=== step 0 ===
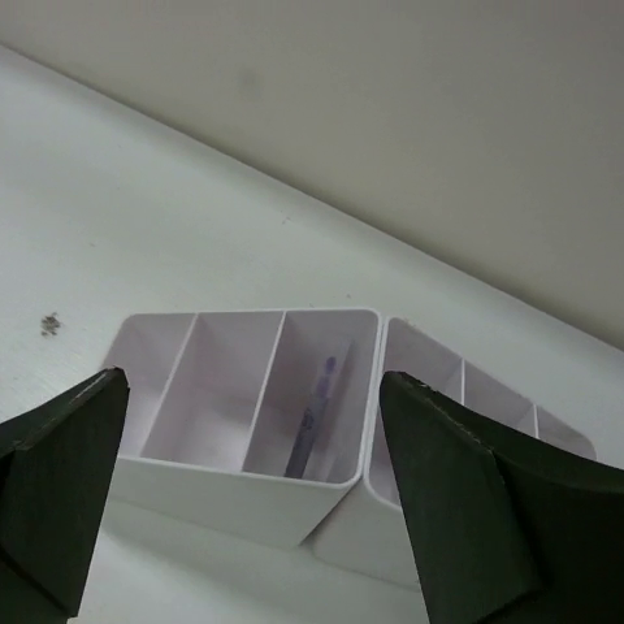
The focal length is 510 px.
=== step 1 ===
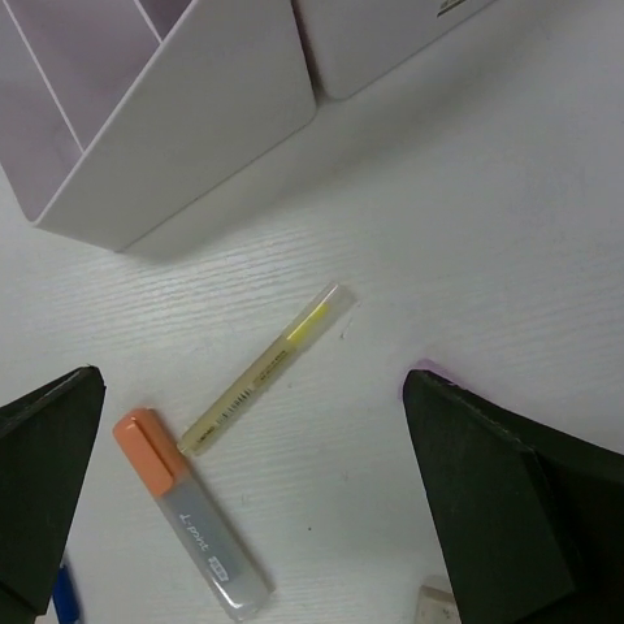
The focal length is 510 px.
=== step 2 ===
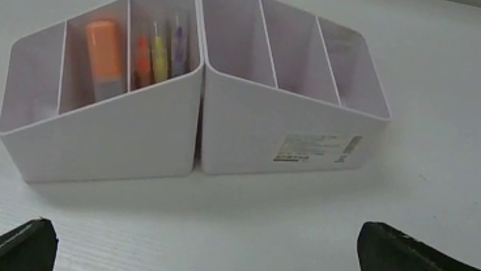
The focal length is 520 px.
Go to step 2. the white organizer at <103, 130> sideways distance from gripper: left by 7.1 centimeters
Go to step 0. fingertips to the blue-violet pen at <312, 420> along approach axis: 6.3 centimeters
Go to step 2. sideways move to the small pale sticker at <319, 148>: right by 9.1 centimeters
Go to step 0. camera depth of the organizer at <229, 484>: 23.1 centimeters
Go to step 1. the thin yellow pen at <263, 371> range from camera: 25.8 centimeters
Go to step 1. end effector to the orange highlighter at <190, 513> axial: 1.0 centimeters
